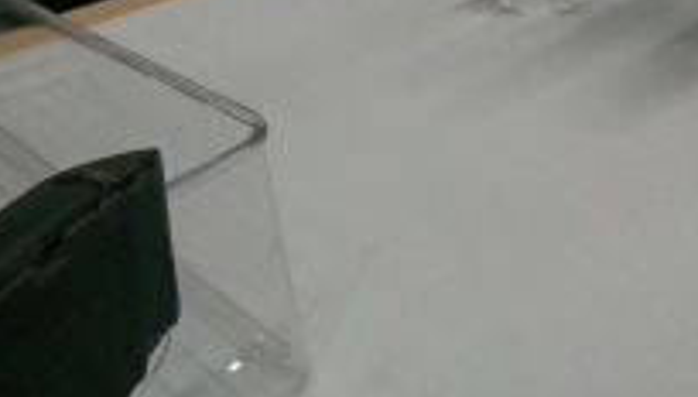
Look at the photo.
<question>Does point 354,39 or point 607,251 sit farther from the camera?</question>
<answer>point 354,39</answer>
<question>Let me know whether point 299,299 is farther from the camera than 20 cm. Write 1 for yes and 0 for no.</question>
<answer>1</answer>
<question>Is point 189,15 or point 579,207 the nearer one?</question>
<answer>point 579,207</answer>
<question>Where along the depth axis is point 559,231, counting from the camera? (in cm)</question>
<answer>24.6 cm</answer>
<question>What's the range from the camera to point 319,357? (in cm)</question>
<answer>21.5 cm</answer>
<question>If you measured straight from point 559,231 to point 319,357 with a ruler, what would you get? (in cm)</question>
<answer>9.1 cm</answer>
